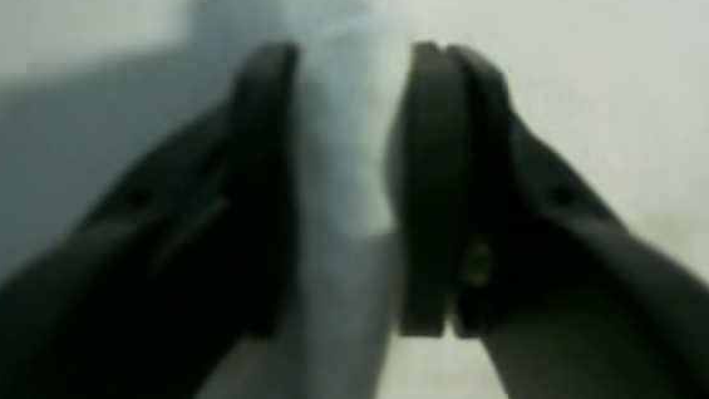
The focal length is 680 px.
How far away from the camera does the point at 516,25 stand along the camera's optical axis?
0.499 feet

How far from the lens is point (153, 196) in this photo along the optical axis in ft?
0.281

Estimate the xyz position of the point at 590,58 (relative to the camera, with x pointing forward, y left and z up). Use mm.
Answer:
(158, -56, 33)

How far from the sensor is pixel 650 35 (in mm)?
164

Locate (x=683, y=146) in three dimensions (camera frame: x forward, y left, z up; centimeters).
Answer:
(16.6, -8.1, 1.3)

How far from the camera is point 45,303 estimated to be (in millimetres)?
68

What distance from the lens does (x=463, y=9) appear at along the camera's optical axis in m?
0.148

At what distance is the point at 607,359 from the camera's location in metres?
0.073

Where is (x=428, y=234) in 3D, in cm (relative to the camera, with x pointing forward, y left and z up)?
(9.6, -1.0, -0.5)

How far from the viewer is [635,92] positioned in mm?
162

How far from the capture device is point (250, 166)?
9.0cm

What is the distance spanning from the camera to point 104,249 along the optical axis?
0.075 m
